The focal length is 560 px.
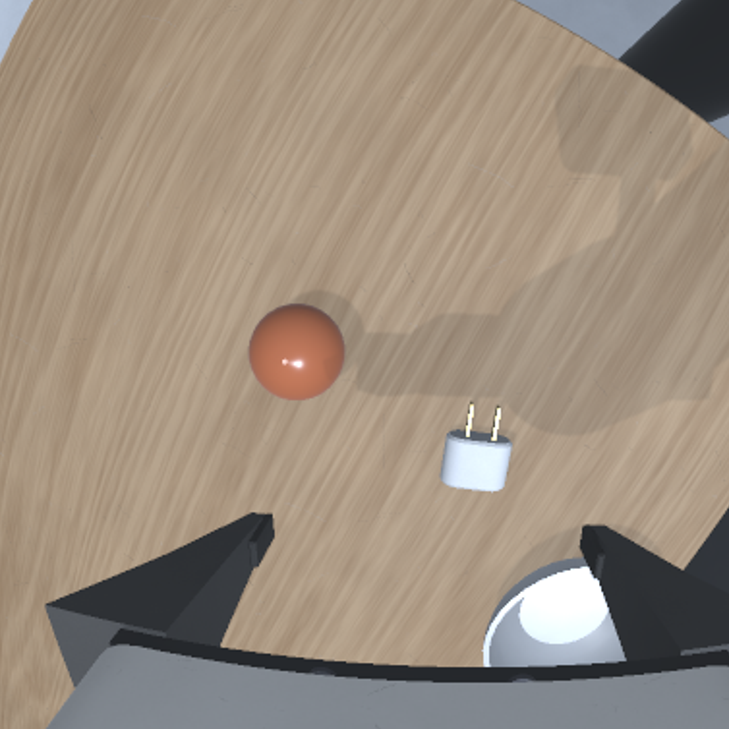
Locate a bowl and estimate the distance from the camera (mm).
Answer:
(552, 621), 279 mm

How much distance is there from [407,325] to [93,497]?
21.0cm

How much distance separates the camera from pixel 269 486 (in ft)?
0.93

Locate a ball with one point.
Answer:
(296, 352)

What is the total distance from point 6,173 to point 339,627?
0.33 m

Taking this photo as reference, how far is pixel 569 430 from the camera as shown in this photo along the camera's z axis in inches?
10.24

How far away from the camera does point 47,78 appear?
9.96 inches

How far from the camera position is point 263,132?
0.25 m

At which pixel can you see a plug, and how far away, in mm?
(476,457), 251 mm

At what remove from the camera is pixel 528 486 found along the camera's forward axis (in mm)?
268

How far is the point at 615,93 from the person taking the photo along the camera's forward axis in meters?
0.22

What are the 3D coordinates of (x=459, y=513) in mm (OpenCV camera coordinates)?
(48, 76, 275)

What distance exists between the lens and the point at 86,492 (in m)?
0.30

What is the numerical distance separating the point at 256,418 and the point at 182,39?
199 mm

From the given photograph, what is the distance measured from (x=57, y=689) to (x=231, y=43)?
462 millimetres

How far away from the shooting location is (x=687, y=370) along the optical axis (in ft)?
0.81

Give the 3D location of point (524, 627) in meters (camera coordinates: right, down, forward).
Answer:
(0.088, 0.150, 0.282)
